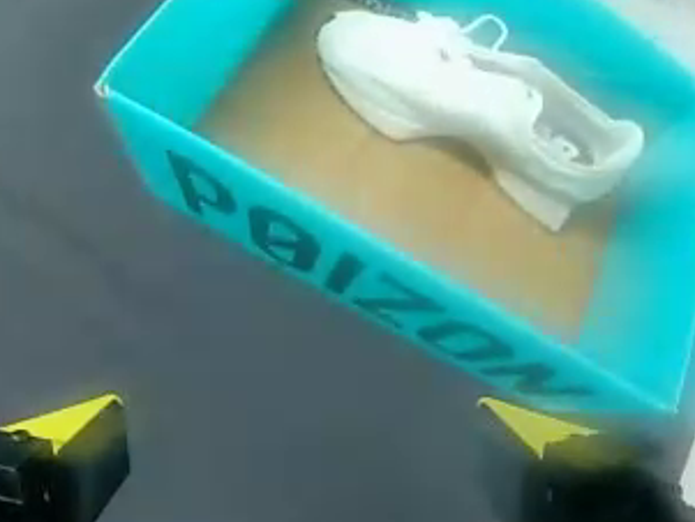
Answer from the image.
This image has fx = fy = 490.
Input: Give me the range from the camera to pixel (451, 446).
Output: 37.7 cm
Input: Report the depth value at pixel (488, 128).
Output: 35.5 cm
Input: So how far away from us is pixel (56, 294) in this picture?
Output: 35.4 cm
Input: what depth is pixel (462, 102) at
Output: 35.4 cm
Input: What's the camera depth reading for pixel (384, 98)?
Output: 39.1 cm
